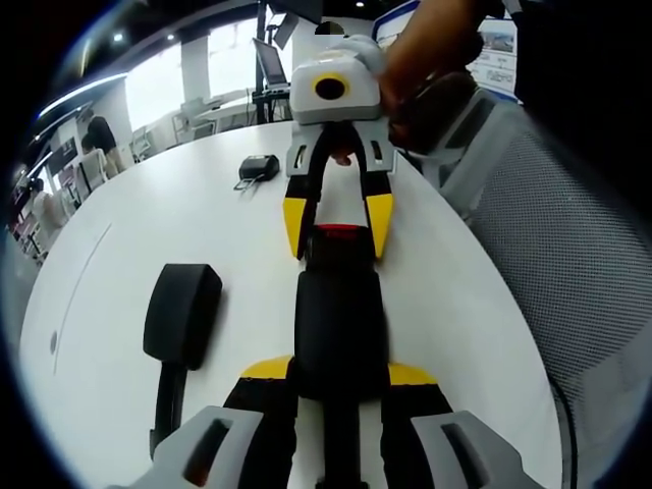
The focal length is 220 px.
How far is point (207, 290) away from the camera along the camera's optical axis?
0.426ft

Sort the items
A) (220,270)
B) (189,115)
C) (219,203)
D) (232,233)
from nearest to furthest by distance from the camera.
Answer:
(220,270) < (232,233) < (219,203) < (189,115)

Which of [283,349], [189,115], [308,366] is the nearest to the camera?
[308,366]

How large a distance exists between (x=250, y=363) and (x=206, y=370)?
0.033 m

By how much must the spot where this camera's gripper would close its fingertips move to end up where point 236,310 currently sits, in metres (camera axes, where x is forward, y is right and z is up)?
(0.027, -0.075, 0.022)

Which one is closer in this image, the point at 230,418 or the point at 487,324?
the point at 230,418

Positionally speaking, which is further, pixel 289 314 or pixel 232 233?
pixel 232 233

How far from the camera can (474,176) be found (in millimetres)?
231

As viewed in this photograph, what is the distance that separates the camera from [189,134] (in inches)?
97.84

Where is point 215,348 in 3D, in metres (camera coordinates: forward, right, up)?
(0.121, -0.082, -0.060)

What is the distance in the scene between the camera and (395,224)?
0.687ft

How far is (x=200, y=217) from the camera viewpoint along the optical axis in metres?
0.217

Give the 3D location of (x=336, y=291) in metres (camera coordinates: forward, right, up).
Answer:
(0.123, 0.001, -0.018)

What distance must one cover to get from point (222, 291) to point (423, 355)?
0.507 ft

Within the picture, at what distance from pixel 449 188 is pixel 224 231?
295 mm

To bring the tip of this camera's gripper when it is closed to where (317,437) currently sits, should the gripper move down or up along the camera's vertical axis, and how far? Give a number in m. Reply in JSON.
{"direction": "down", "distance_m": 0.039}

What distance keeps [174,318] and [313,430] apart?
0.356 feet

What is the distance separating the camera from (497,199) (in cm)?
20.1

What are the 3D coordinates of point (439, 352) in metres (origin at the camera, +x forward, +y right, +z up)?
(0.124, 0.070, -0.062)

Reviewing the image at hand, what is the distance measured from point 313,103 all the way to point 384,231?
125 mm

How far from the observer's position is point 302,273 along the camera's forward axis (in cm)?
13.6

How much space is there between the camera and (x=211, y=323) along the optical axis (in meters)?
0.133

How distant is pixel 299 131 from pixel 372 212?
0.111 metres

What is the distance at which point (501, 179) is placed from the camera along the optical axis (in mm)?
191

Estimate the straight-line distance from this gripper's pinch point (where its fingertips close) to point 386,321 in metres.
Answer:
0.044

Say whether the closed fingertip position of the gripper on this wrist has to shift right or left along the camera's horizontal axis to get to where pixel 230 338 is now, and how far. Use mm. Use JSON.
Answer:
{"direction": "left", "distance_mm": 75}

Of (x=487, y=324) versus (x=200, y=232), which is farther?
(x=200, y=232)
